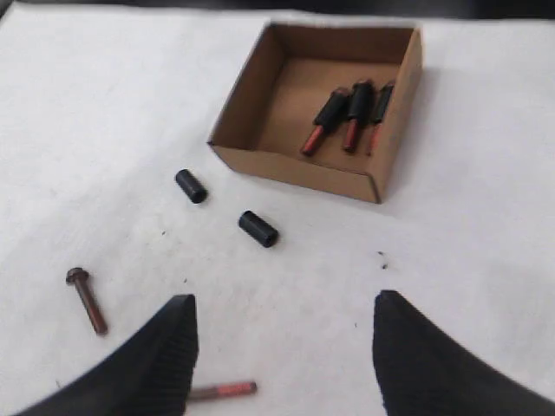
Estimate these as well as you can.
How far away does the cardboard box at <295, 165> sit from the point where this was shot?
about 344 millimeters
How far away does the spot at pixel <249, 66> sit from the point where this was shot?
about 403 millimeters
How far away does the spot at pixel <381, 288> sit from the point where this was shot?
about 315 millimeters
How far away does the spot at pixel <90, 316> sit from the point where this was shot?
about 371 millimeters
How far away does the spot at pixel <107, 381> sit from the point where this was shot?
about 74 millimeters
